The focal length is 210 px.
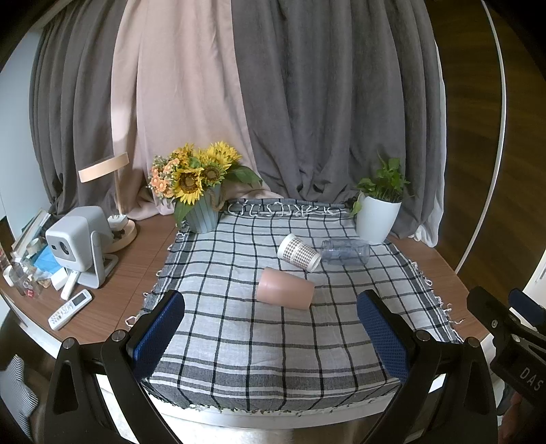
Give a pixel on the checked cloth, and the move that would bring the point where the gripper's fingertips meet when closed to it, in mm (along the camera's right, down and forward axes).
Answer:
(239, 328), offset (-59, 151, 240)

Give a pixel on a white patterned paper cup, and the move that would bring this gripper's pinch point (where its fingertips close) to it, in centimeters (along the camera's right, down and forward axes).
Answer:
(299, 253), offset (7.0, 1.7, 36.6)

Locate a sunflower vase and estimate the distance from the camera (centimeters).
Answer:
(202, 215), 61.1 centimeters

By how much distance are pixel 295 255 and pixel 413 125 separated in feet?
1.806

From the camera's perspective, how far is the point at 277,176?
746 mm

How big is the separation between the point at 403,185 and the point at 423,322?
47.0 centimetres

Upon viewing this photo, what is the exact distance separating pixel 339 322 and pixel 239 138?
1.979 feet

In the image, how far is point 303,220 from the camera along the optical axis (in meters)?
0.735

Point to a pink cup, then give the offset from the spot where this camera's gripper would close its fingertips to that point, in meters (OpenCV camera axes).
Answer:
(285, 288), offset (0.030, 0.073, 0.261)

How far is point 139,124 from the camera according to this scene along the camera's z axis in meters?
0.554

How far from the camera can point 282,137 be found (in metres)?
0.611

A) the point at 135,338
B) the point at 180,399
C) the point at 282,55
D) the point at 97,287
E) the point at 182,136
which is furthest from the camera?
the point at 182,136

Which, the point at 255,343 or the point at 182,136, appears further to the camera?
the point at 182,136

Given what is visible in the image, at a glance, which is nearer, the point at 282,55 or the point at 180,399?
the point at 180,399

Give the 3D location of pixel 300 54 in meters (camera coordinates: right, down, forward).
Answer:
(0.088, -0.518, 0.448)

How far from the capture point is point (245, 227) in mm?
687

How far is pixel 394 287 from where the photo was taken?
45.4 cm

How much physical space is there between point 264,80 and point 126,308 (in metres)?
0.717

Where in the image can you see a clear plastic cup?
[345,251]

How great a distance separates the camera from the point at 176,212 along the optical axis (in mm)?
536

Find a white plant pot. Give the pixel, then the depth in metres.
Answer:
(377, 220), 0.573 metres

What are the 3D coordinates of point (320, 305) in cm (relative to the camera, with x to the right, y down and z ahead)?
(10.7, 15.8, 42.0)

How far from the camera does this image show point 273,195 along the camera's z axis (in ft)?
2.564
